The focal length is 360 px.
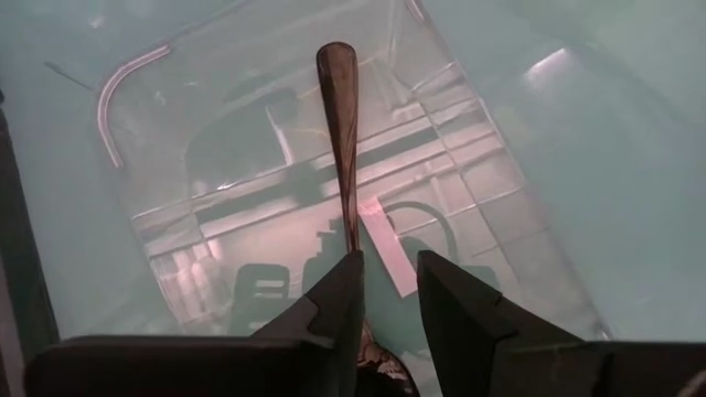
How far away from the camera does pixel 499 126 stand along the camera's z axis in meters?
0.151

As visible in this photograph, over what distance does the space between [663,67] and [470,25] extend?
0.284ft

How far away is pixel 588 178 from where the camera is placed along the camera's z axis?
14.8cm

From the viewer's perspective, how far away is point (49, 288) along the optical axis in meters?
0.139

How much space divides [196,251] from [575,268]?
15.2 cm

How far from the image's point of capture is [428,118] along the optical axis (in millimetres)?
150

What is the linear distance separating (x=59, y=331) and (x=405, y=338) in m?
0.134

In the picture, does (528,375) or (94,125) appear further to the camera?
(94,125)

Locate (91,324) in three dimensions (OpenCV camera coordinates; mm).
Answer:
(-103, 48, 137)

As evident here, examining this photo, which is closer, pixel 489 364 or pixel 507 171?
pixel 489 364

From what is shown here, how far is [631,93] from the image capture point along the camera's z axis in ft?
0.503

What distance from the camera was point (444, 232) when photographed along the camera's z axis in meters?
0.144

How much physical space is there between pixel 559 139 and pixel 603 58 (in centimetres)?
4.3

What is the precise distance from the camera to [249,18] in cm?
15.4

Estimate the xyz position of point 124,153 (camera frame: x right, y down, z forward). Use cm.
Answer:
(-9.5, -2.0, 14.6)

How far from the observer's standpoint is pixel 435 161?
148 mm
